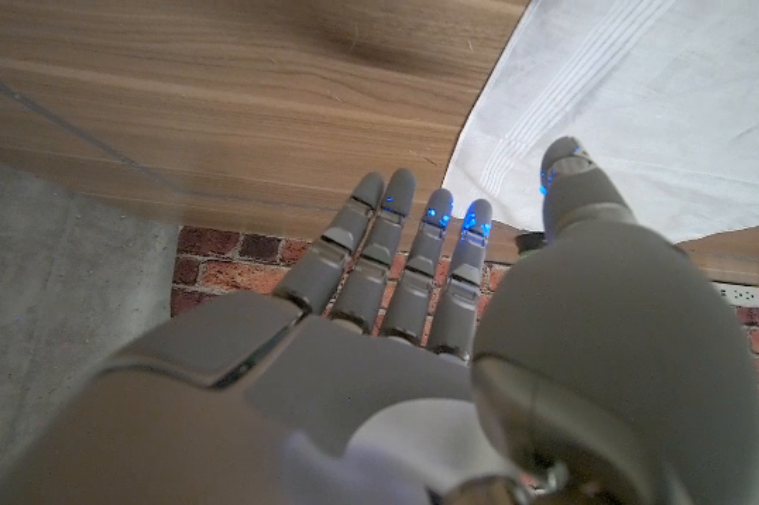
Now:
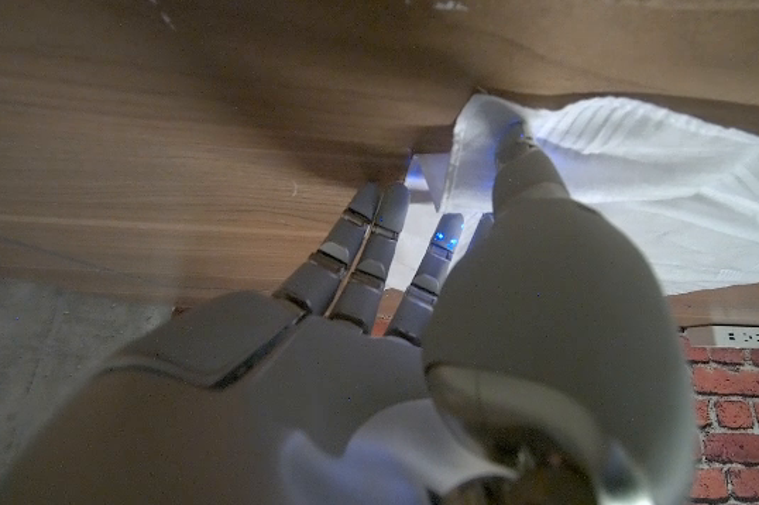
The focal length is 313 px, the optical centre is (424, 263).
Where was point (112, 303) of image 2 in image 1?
[121, 215]
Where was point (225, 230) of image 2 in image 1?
[265, 104]
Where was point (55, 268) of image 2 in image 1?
[74, 156]
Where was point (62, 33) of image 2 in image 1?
out of view
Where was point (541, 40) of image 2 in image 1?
out of view
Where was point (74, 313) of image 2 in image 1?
[85, 218]
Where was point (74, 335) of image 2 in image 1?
[86, 240]
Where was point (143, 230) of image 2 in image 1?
[181, 99]
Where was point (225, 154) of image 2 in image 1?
out of view
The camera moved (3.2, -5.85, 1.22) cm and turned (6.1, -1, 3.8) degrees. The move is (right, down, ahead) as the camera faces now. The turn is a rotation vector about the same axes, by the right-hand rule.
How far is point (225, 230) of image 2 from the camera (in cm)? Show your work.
In image 1: (265, 104)
Lens distortion: small, but non-square pixels can throw off triangulation
Depth ≈ 25.7 cm
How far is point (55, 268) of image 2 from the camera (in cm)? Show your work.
In image 1: (74, 156)
Lens distortion: small, but non-square pixels can throw off triangulation
Depth ≈ 40.2 cm
